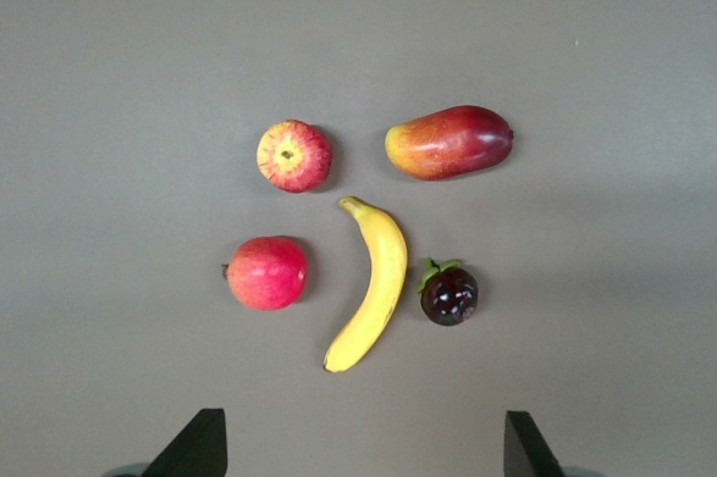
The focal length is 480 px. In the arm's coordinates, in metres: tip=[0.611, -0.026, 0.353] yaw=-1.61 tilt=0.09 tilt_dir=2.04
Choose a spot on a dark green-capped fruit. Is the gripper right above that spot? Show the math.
Dark green-capped fruit: at (446, 288)
Where the gripper would land: (411, 271)
Offset right in the picture ≈ 0.036 m
Offset up in the picture ≈ -0.009 m
Picture right, in the arm's axes = (cos(yaw), sin(yaw)) = (cos(-1.61), sin(-1.61)) = (-0.039, -0.999)
Picture up, in the arm's axes = (-sin(yaw), cos(yaw)) = (0.999, -0.039)
Move = offset right × picture right + offset up × picture up = 0.036 × (-0.039, -0.999) + (-0.009) × (0.999, -0.039) = (-0.010, -0.036) m
Target = tip + move = (0.611, -0.026) + (-0.010, -0.036) = (0.601, -0.062) m
Length of the move = √((-0.010)² + (-0.036)²) = 0.037 m
Lined up (within 0.02 m)? 0.037 ≥ 0.02, so no
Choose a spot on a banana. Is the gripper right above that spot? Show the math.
Banana: at (384, 239)
Where the gripper would land: (411, 271)
Offset right in the picture ≈ -0.026 m
Offset up in the picture ≈ 0.038 m
Picture right, in the arm's axes = (cos(yaw), sin(yaw)) = (cos(-1.61), sin(-1.61)) = (-0.039, -0.999)
Picture up, in the arm's axes = (-sin(yaw), cos(yaw)) = (0.999, -0.039)
Move = offset right × picture right + offset up × picture up = -0.026 × (-0.039, -0.999) + 0.038 × (0.999, -0.039) = (0.039, 0.024) m
Target = tip + move = (0.611, -0.026) + (0.039, 0.024) = (0.650, -0.002) m
Length of the move = √(0.039² + 0.024²) = 0.046 m
Lined up (within 0.02 m)? 0.046 ≥ 0.02, so no
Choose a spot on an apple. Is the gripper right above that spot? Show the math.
Apple: at (294, 151)
Where the gripper would land: (411, 271)
Offset right in the picture ≈ -0.105 m
Offset up in the picture ≈ 0.125 m
Picture right, in the arm's axes = (cos(yaw), sin(yaw)) = (cos(-1.61), sin(-1.61)) = (-0.039, -0.999)
Picture up, in the arm's axes = (-sin(yaw), cos(yaw)) = (0.999, -0.039)
Move = offset right × picture right + offset up × picture up = -0.105 × (-0.039, -0.999) + 0.125 × (0.999, -0.039) = (0.129, 0.100) m
Target = tip + move = (0.611, -0.026) + (0.129, 0.100) = (0.740, 0.074) m
Length of the move = √(0.129² + 0.100²) = 0.163 m
Lined up (within 0.02 m)? 0.163 ≥ 0.02, so no
